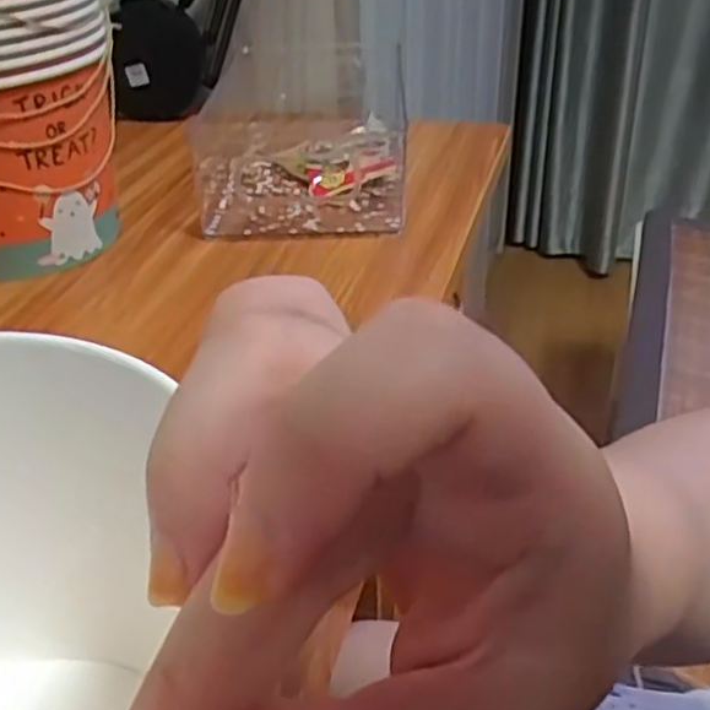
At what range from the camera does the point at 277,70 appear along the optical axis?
0.755 metres

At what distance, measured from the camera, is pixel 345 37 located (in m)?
0.734

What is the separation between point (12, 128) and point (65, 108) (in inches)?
1.41

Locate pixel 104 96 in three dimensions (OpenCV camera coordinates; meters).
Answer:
(-0.167, -0.173, 0.530)

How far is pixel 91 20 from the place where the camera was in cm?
48.7

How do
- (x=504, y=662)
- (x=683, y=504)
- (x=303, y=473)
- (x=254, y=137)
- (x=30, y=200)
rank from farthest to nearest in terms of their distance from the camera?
1. (x=254, y=137)
2. (x=30, y=200)
3. (x=683, y=504)
4. (x=504, y=662)
5. (x=303, y=473)

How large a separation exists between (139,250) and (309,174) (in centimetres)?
14.5

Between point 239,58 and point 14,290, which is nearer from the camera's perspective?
point 14,290

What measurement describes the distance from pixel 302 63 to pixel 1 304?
0.386 meters

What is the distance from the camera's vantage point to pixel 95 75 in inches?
19.91

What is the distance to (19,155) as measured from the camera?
48.4cm

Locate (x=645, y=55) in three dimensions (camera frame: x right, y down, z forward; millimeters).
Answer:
(704, -730, 2026)

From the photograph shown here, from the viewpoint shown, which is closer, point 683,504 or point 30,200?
point 683,504

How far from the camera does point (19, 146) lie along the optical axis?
481 millimetres

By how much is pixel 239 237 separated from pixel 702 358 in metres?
0.672

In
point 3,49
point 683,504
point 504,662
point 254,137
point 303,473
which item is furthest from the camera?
point 254,137

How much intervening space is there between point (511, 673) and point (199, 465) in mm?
65

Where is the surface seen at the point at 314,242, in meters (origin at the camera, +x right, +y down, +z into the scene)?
(-0.029, -0.079, 0.564)

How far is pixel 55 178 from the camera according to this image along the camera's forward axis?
0.507m

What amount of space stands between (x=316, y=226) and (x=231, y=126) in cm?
23.8

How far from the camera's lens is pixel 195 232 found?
58.1cm

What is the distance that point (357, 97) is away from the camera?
0.758 metres

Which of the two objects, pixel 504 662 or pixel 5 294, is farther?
pixel 5 294
